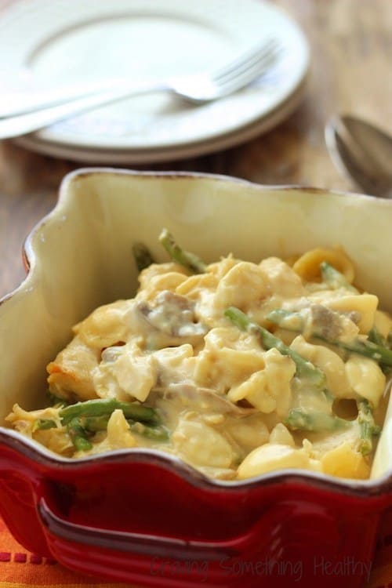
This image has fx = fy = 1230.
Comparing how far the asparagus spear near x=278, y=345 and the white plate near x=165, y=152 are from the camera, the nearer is the asparagus spear.
